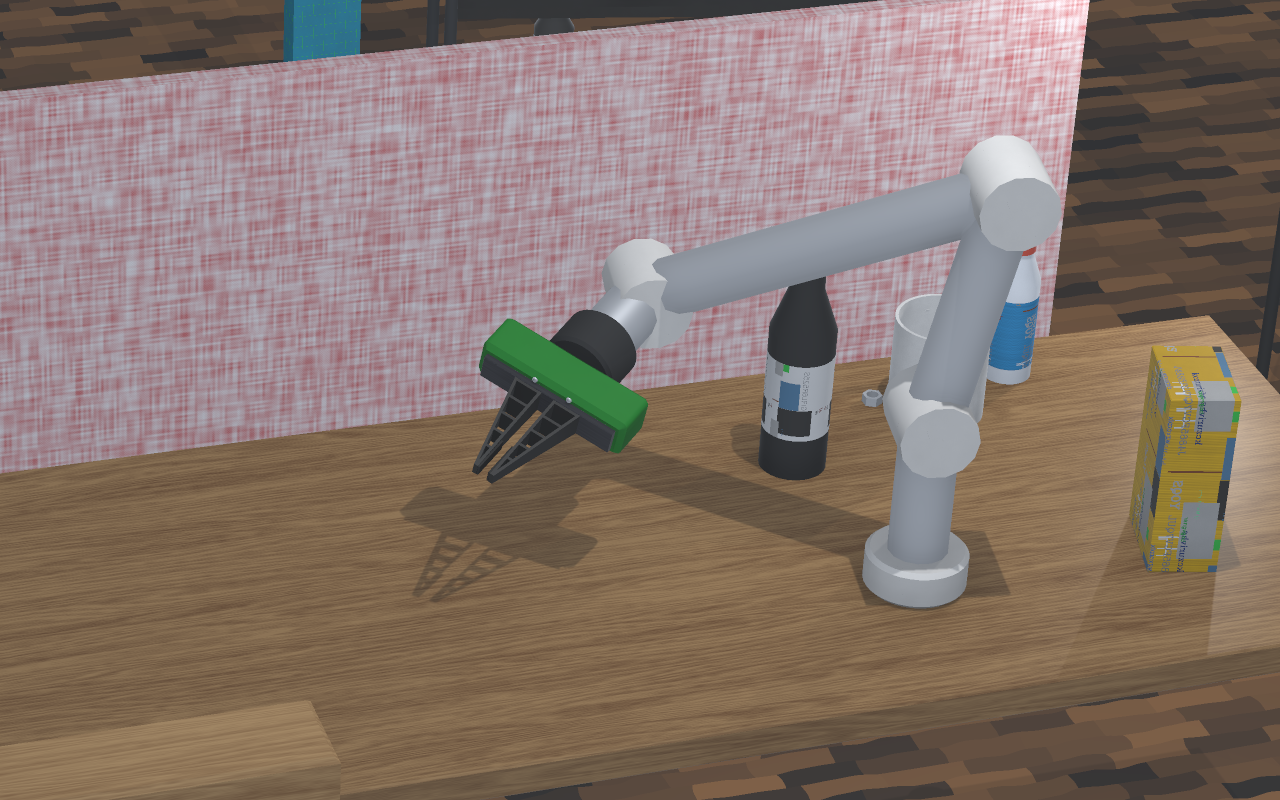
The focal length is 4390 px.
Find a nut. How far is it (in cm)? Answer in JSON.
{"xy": [872, 398], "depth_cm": 397.5}
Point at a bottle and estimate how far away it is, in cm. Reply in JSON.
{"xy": [798, 383], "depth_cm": 381.2}
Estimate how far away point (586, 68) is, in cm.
419.9
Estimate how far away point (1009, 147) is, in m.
3.545
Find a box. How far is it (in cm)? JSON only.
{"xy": [1184, 458], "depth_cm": 371.0}
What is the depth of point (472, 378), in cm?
433.7
